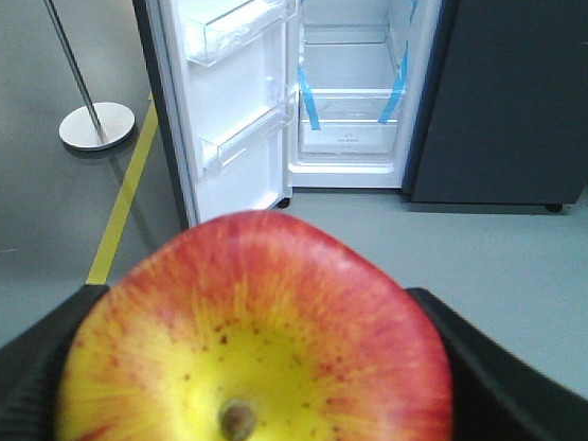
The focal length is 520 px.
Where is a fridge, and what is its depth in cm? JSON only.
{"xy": [287, 62], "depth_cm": 124.1}
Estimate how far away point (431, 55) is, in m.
1.292
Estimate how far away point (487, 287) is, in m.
1.383
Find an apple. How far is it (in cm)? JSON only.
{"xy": [256, 345], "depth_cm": 8.7}
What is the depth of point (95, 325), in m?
0.089
